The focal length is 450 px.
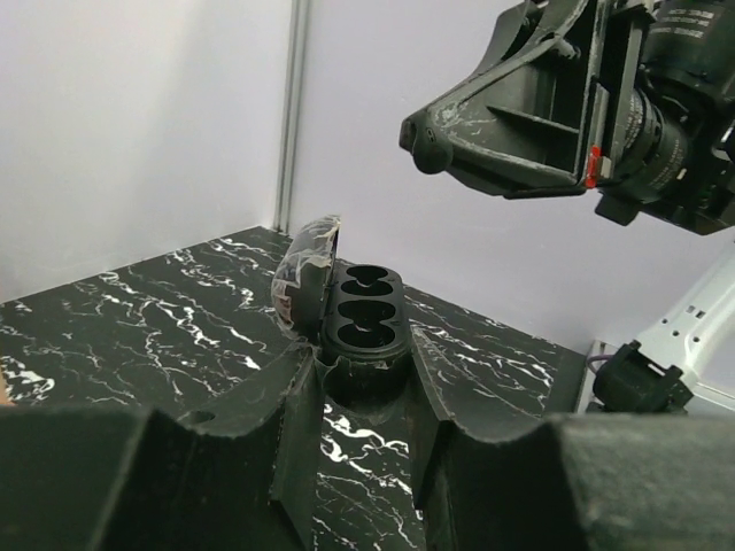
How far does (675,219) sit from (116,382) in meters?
0.582

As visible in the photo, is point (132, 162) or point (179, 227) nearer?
point (132, 162)

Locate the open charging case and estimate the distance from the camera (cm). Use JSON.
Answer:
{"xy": [354, 316], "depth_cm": 13.3}

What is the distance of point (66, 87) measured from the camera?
598 mm

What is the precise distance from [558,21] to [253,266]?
0.727 metres

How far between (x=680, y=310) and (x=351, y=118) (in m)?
0.683

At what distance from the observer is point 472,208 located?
84.8cm

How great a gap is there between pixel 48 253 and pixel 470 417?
767 millimetres

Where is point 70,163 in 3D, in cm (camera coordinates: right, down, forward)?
(-43.1, -16.8, 64.0)

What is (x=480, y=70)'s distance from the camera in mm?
228

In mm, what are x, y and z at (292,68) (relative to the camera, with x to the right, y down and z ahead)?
(-161, -444, 934)

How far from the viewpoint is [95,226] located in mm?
707

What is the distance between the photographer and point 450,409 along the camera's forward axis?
81 millimetres

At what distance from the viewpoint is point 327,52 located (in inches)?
35.43

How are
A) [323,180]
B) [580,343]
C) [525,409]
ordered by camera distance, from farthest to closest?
[323,180] > [580,343] > [525,409]

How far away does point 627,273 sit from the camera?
2.475ft

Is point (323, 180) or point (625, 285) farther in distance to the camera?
point (323, 180)

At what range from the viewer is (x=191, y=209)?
2.819 ft
